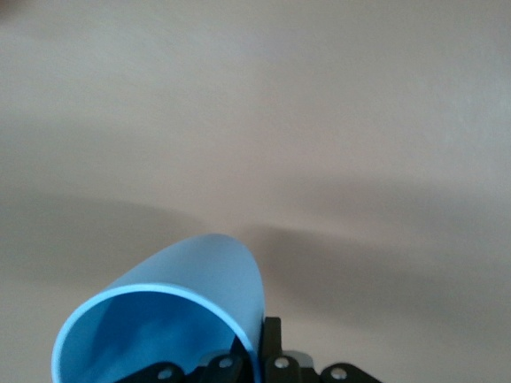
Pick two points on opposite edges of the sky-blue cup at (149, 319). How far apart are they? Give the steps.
Real size ~ 7.1 cm
Opposite edges: (73, 312), (260, 331)
Apparent size = sqrt((260 - 73)**2 + (331 - 312)**2) = 188 px
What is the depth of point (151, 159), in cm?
28.3
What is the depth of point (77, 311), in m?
0.125
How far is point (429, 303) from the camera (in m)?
0.321
